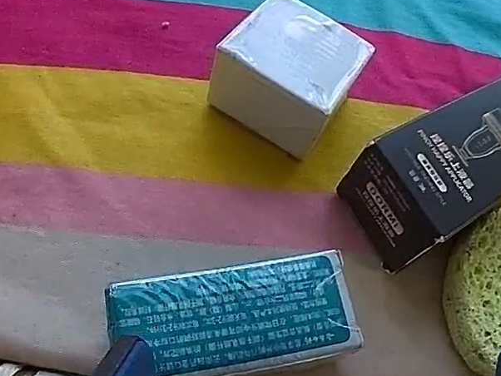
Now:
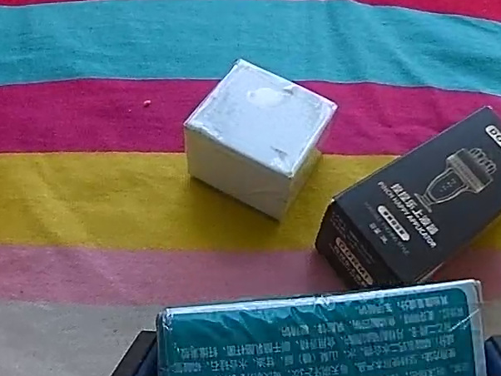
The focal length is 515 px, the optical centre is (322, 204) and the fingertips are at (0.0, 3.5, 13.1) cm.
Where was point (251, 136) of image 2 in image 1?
[287, 68]
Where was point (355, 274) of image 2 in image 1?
[383, 222]
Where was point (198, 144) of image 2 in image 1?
[229, 70]
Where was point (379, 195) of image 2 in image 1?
[419, 142]
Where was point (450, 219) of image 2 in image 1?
[485, 175]
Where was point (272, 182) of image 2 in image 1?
[307, 118]
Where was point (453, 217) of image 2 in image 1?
[487, 174]
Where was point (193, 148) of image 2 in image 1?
[221, 74]
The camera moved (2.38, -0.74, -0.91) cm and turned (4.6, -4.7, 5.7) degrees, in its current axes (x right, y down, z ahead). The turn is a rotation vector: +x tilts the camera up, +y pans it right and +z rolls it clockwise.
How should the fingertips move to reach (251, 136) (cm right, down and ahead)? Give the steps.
In image 1: (287, 68)
Lens distortion: small
With the camera's turn undone = (287, 68) rotated by (-4.6, 4.7, -5.7) degrees = (318, 114)
Parallax in x = 318 − 251 = 67 px
Pixels from centre = 318 − 322 = -4 px
Depth = (focal length × move right − pixels from centre × move ahead) ÷ parallax = (515 × 2.38 − (-4) × (-0.91)) ÷ 67 = (1225.7 − 3.64) ÷ 67 = 1222.06 ÷ 67 = 18.2 cm
Right of the camera = (x − centre x) × depth ÷ focal length = (251 − 322) × 18.2 ÷ 515 = -2.5 cm
Down from the camera = (y − centre y) × depth ÷ focal length = (136 − 204) × 18.2 ÷ 515 = -2.4 cm
From the fingertips = (right, down, depth) − fingertips = (-2.5, -2.4, 18.2) − (0.0, 3.5, 13.1) = (-2.5, -5.9, 5.1) cm
Between the fingers? no
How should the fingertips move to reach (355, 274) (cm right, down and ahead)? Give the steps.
In image 1: (383, 222)
Lens distortion: small
With the camera's turn undone = (383, 222) rotated by (-4.6, 4.7, -5.7) degrees = (430, 256)
Parallax in x = 430 − 355 = 75 px
Pixels from centre = 430 − 322 = 108 px
Depth = (focal length × move right − pixels from centre × move ahead) ÷ parallax = (515 × 2.38 − 108 × (-0.91)) ÷ 75 = (1225.7 − (-98.28)) ÷ 75 = 1323.98 ÷ 75 = 17.7 cm
Right of the camera = (x − centre x) × depth ÷ focal length = (355 − 322) × 17.7 ÷ 515 = 1.1 cm
Down from the camera = (y − centre y) × depth ÷ focal length = (274 − 204) × 17.7 ÷ 515 = 2.4 cm
From the fingertips = (right, down, depth) − fingertips = (1.1, 2.4, 17.7) − (0.0, 3.5, 13.1) = (1.1, -1.1, 4.6) cm
Between the fingers? no
